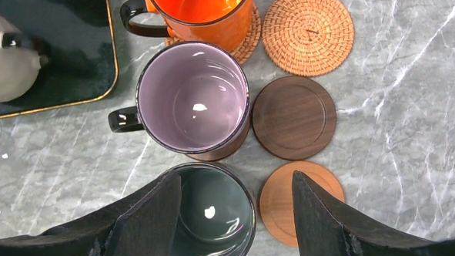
Please find the distance between the woven coaster at column 307, row 25 and the gripper's fingertips.
A: 35.1 cm B: 51.5 cm C: 23.9 cm
-> C: 23.9 cm
Please find the distance between the orange-tan coaster at column 275, row 200 and the gripper's fingertips.
A: 11.2 cm B: 17.6 cm
-> B: 17.6 cm
Please find the distance between the dark brown coaster at column 294, row 110 and the gripper's fingertips.
A: 18.8 cm B: 4.2 cm C: 8.9 cm D: 39.7 cm
-> A: 18.8 cm
Please find the distance between the black tray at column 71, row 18 and the gripper's fingertips.
A: 30.9 cm B: 48.9 cm
-> A: 30.9 cm
